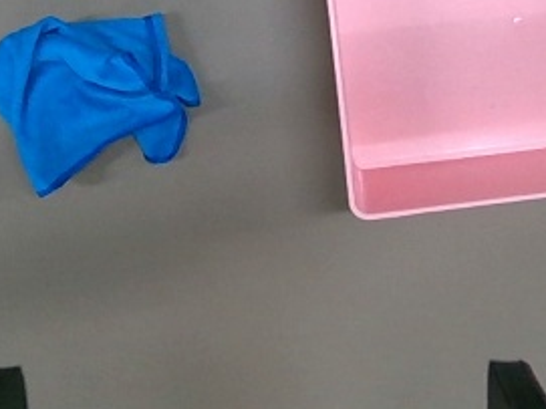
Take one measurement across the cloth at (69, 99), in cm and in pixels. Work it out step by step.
Actual span ~ 15.0 cm
Endpoints: (5, 118), (187, 67)
Apparent span = sqrt((187 - 5)**2 + (118 - 67)**2) = 189 px
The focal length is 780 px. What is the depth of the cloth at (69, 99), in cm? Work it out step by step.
Depth = focal length * actual span / apparent span = 780 * 15.0 / 189 = 61.9 cm
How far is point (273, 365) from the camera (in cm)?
70.4
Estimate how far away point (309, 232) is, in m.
0.683
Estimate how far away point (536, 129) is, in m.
0.668
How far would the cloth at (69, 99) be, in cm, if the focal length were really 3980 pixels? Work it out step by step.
Depth = focal length * actual span / apparent span = 3980 * 15.0 / 189 = 315.9 cm
